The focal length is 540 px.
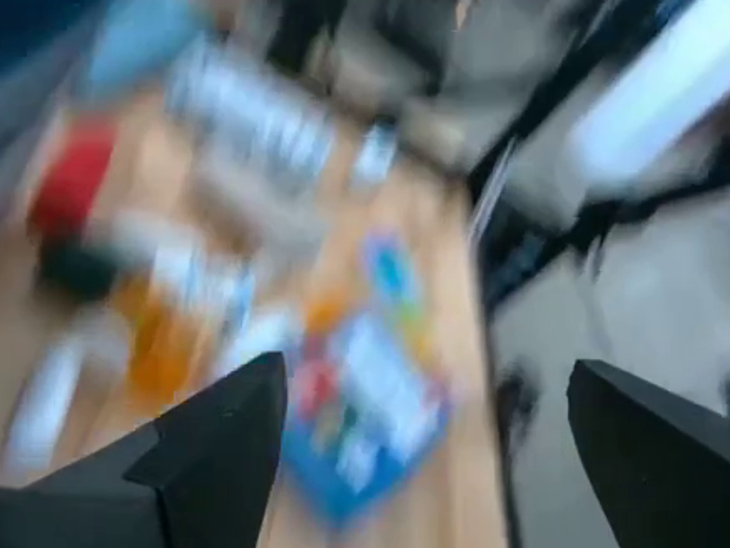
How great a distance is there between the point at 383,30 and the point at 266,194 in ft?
2.21

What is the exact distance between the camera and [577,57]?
752 mm

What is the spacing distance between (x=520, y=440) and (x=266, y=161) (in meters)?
0.42

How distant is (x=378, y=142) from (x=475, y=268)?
223mm

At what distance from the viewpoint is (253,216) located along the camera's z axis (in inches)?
20.88

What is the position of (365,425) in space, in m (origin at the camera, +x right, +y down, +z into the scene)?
(0.000, 0.122, 0.433)

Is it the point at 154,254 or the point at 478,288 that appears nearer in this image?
the point at 154,254

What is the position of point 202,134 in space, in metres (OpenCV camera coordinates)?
(-0.181, -0.156, 0.610)

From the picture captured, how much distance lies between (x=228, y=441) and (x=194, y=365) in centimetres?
35.3

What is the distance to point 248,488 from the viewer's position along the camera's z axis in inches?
3.25

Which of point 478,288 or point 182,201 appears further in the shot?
point 478,288

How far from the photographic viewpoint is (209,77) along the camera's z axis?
24.33 inches

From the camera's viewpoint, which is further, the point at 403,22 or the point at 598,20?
the point at 403,22

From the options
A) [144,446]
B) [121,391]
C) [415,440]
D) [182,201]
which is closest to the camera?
[144,446]

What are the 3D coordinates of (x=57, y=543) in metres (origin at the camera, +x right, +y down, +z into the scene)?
(-0.024, 0.021, 0.042)

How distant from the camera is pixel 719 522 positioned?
64 millimetres

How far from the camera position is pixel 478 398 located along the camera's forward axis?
1.952ft

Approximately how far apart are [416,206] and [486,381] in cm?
28.0

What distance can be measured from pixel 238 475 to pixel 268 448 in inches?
0.56

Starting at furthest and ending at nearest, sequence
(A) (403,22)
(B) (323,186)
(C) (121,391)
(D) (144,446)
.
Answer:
(A) (403,22), (B) (323,186), (C) (121,391), (D) (144,446)

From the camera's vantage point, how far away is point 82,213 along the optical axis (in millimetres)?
442

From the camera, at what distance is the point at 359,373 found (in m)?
0.46

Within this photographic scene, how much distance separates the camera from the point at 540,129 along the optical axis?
0.84 m
